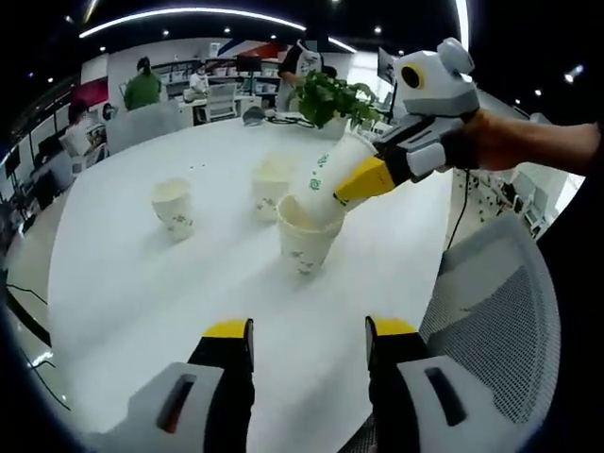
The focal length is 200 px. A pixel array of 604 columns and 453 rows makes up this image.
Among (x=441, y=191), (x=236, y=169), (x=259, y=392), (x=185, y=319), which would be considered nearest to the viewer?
(x=259, y=392)

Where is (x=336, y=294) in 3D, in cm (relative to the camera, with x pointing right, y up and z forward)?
(3.8, -8.9, 24.8)

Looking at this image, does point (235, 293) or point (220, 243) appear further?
point (220, 243)

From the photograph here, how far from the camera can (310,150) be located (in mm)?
665

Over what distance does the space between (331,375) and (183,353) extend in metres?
0.163

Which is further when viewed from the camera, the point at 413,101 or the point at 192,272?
the point at 192,272

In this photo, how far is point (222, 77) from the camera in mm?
3792

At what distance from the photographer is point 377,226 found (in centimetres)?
37.2

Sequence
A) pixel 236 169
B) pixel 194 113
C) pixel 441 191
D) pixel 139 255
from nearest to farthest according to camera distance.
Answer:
pixel 139 255
pixel 236 169
pixel 441 191
pixel 194 113

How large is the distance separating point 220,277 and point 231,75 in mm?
5798

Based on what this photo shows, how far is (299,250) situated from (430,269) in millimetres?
245

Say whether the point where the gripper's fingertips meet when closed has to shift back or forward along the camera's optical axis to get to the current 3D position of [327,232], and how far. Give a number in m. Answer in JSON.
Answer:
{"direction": "forward", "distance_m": 0.080}

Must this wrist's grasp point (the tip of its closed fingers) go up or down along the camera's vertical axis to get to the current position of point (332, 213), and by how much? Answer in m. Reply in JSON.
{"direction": "up", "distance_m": 0.062}

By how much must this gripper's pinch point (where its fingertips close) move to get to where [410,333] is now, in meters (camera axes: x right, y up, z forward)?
(0.053, -0.002, -0.047)

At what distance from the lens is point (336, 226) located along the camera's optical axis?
8.12 inches

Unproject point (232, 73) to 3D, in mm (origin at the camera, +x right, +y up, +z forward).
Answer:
(-1978, 4082, 3866)

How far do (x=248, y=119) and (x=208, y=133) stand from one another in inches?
9.31

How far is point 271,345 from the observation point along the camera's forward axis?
0.611ft

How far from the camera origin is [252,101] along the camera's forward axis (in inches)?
110.06

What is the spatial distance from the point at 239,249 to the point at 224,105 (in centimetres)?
310.7

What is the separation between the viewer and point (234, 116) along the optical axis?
8.794ft

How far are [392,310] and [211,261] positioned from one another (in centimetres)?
26.0

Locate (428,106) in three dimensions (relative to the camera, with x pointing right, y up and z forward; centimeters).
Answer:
(11.6, 11.5, 13.8)

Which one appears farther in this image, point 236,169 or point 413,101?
point 236,169

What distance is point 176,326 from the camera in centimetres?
17.7

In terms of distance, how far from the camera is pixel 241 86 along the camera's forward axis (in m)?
3.521

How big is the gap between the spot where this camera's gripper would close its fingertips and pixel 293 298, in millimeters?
120
